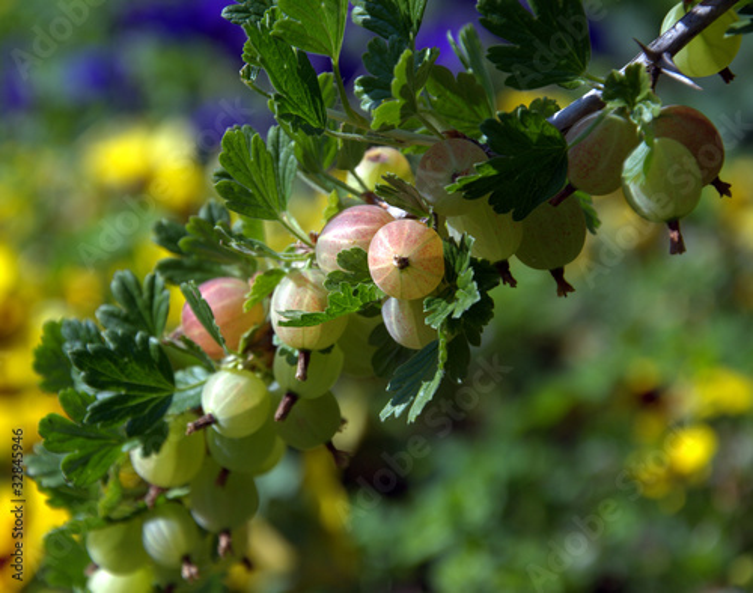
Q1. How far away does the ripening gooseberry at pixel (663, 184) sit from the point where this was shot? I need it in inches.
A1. Around 8.9 inches.

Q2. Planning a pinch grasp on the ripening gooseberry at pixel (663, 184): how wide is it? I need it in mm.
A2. The ripening gooseberry at pixel (663, 184): about 15 millimeters.

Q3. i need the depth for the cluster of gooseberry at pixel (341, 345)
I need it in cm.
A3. I'd estimate 27.5 centimeters.

